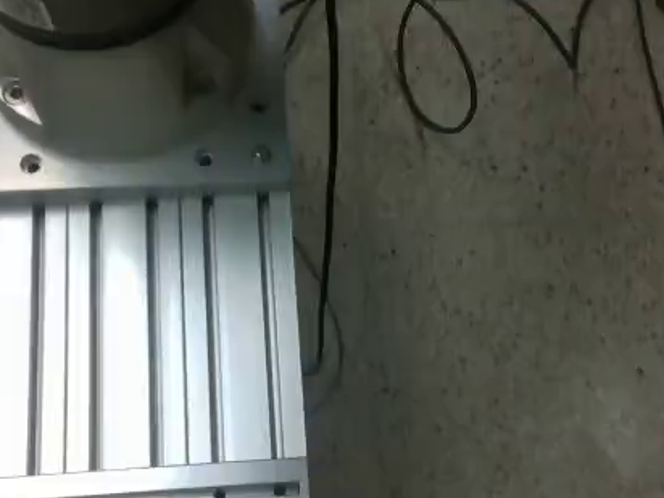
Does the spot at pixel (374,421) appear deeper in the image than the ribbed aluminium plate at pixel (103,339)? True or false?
true
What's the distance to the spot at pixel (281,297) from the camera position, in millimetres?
511
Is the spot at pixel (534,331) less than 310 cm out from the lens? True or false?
true
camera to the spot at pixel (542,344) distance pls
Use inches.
52.6
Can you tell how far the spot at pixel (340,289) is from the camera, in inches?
52.7
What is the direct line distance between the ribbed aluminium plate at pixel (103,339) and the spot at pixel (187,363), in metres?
0.045
